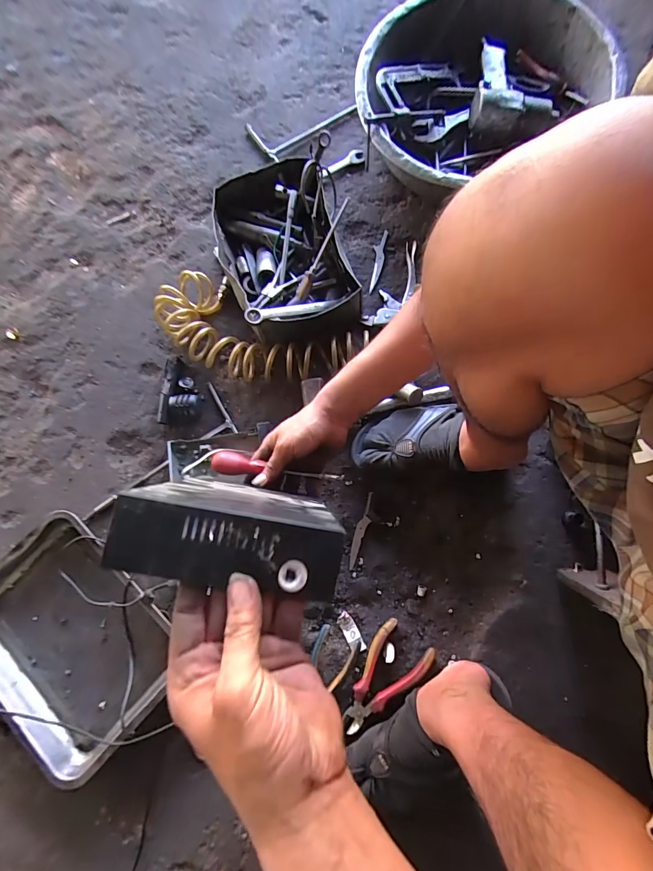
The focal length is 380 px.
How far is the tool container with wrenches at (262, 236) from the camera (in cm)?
72.1
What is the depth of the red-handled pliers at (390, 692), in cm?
60.8
